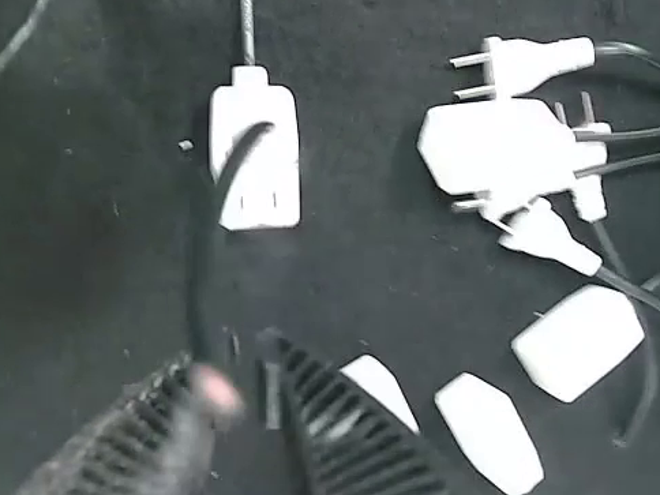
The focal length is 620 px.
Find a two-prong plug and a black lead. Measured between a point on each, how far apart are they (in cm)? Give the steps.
Two-prong plug: pixel (518, 53), depth ≈ 23.6 cm
Black lead: pixel (203, 251), depth ≈ 24.1 cm
Gap across the image ≈ 14.2 cm
Depth gap = 24.1 - 23.6 = 0.5 cm
Distance = sqrt(gap across the image^2 + depth gap^2) = sqrt(14.2^2 + 0.5^2) = 14.2 cm
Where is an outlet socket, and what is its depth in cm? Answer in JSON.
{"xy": [257, 156], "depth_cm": 22.0}
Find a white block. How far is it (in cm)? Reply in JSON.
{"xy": [503, 147], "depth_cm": 22.8}
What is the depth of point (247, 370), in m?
0.256
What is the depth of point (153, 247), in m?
0.236
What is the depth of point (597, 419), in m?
0.302
